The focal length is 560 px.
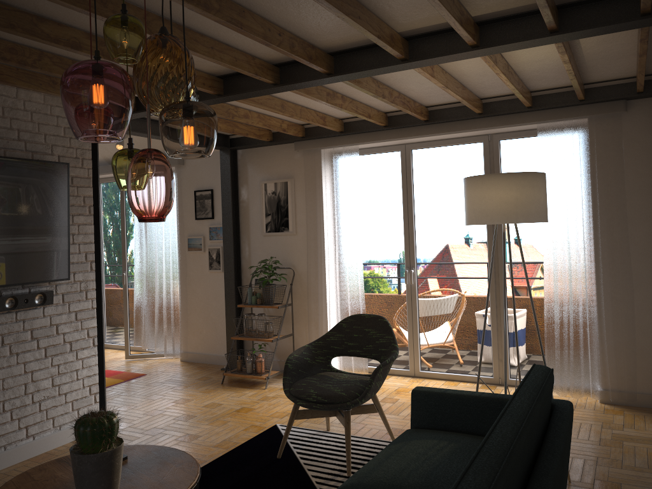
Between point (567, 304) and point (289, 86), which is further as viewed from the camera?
point (567, 304)

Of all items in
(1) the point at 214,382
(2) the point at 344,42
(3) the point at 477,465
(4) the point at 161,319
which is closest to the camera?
(3) the point at 477,465

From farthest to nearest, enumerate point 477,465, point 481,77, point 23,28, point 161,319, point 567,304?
1. point 161,319
2. point 567,304
3. point 481,77
4. point 23,28
5. point 477,465

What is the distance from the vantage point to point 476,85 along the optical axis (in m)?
4.29

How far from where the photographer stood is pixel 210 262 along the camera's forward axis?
20.7 ft

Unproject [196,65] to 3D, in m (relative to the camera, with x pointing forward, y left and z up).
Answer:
(3.51, 0.81, 0.97)

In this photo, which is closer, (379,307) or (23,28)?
(23,28)

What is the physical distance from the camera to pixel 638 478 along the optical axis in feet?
10.3

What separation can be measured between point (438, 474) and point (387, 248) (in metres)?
3.44

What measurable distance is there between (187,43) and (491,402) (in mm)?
2339

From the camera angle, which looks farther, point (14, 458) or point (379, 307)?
point (379, 307)

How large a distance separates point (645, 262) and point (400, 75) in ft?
7.78

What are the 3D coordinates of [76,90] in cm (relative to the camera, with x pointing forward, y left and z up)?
(172, 76, 40)

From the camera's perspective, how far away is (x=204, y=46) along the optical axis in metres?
2.96

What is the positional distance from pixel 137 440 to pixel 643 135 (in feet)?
14.4

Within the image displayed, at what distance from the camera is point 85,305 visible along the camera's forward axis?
13.8 feet

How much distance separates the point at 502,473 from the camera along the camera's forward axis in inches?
61.3

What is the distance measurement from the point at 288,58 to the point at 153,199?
197 cm

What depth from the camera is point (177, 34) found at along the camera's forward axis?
9.12ft

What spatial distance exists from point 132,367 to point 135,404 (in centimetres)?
149

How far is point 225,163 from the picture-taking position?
6.02 m

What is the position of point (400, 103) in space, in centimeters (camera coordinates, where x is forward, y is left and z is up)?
(438, -58, 91)

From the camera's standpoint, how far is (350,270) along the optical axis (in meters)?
5.41
